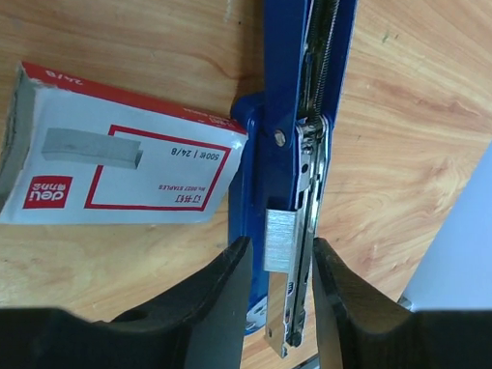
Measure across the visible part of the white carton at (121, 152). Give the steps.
Actual span ≈ 4.0 cm
Opposite edges: (105, 222), (135, 92)
Apparent span = √((135 - 105)² + (222 - 92)²) = 133 px
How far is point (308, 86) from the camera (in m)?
0.13
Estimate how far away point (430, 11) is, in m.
0.20
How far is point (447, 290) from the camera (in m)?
0.55
